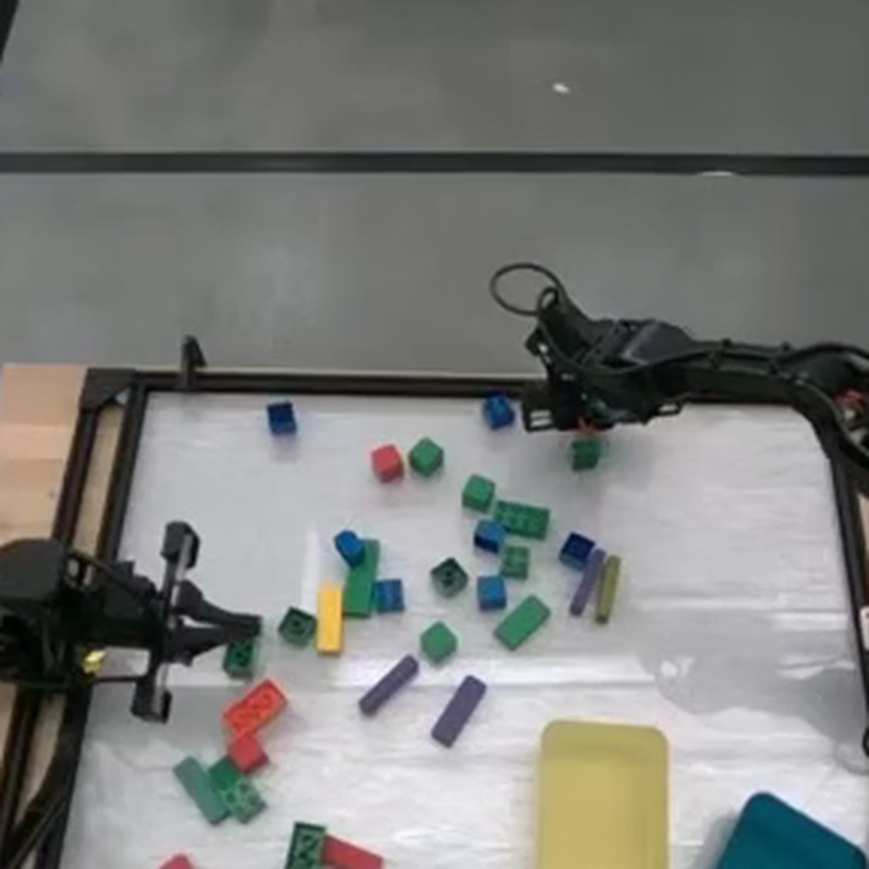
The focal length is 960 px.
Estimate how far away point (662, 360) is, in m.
0.879
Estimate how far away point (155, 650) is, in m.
0.857
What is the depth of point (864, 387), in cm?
80.3
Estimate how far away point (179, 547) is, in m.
0.876
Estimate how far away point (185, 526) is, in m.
0.882
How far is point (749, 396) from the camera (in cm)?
83.6
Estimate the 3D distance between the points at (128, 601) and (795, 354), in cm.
59.7
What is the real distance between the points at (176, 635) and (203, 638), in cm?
2.5
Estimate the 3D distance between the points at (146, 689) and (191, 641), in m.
0.057
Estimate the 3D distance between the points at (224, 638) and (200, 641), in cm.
2.1
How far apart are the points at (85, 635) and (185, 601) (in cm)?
9.4
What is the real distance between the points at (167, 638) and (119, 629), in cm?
6.1
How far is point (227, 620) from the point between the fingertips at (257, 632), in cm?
3.0
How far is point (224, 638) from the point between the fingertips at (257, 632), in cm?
3.1
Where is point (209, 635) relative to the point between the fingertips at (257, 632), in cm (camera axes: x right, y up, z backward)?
-4.1, -0.1, 1.4
